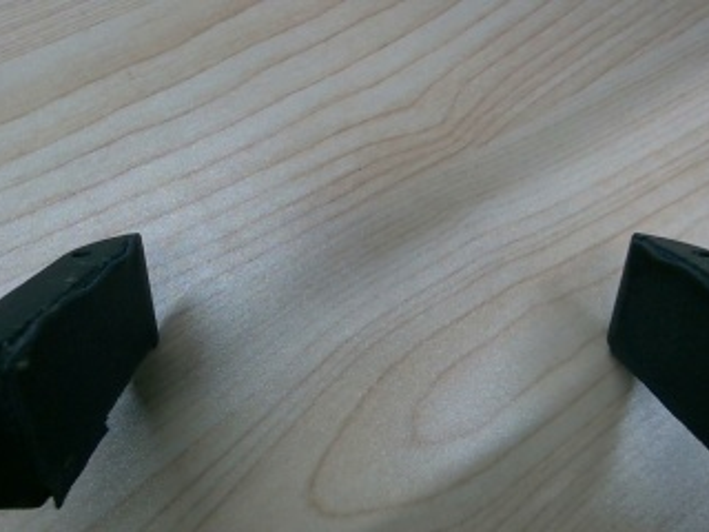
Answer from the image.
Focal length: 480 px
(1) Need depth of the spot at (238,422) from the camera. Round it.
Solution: 10 cm.
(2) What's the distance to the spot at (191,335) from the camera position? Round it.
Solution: 11 cm.
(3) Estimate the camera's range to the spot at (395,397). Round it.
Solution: 11 cm.
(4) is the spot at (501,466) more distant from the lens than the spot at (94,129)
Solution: No.
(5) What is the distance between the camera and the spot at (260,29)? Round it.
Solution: 15 cm.
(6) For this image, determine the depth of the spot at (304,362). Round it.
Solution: 11 cm.
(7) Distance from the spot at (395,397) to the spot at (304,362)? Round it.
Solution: 2 cm.
